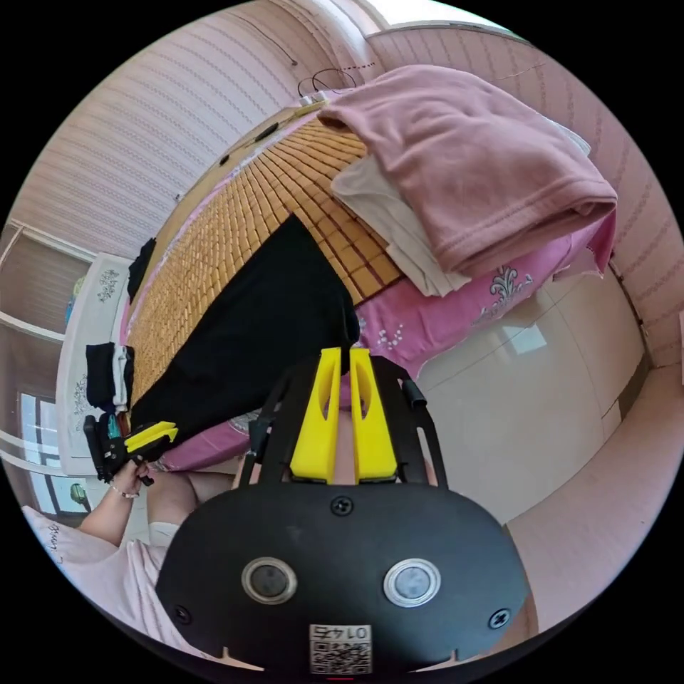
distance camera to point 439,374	67 centimeters.
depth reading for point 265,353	27 centimeters.
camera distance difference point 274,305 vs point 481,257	14 centimeters.
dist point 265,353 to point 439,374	61 centimeters.
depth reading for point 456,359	65 centimeters.
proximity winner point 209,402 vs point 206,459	Point 209,402.
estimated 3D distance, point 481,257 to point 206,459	58 centimeters.
